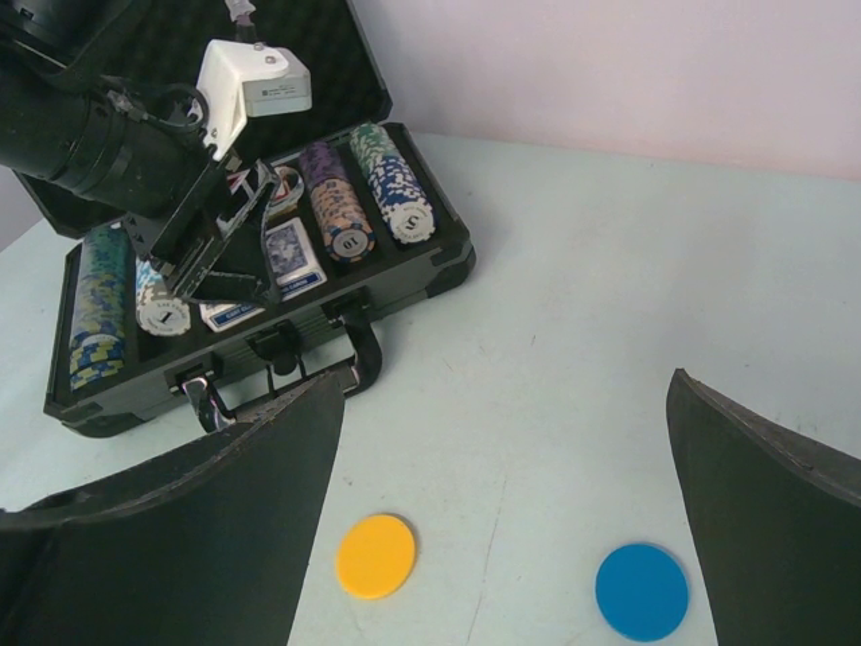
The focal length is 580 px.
distance, fingertips to the blue disc located at (x=639, y=584): 23 cm
